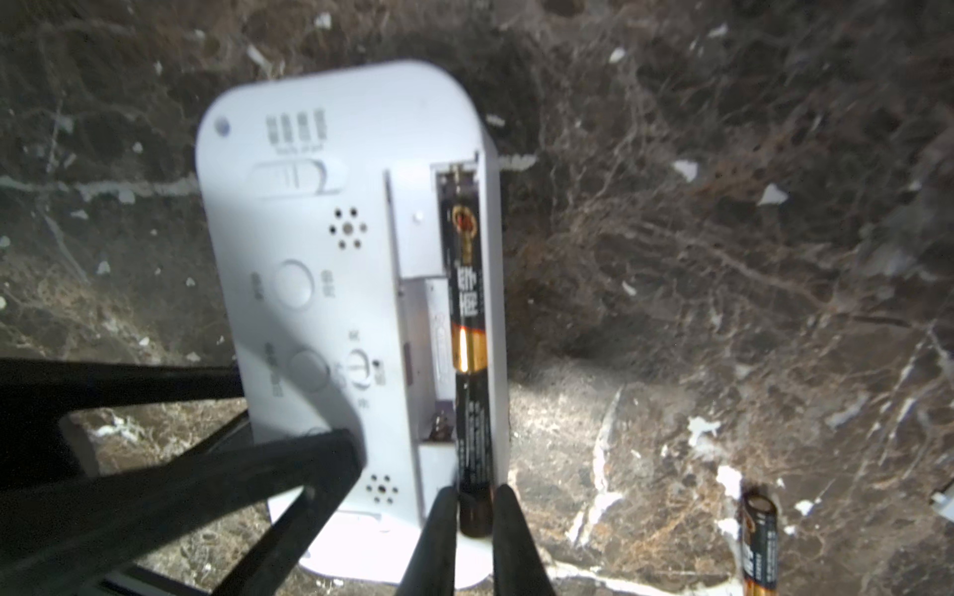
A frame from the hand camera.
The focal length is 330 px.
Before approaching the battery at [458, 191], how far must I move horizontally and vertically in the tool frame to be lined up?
left: 0.4cm, then up: 7.5cm
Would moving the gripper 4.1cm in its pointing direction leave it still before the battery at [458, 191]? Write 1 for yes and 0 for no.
0
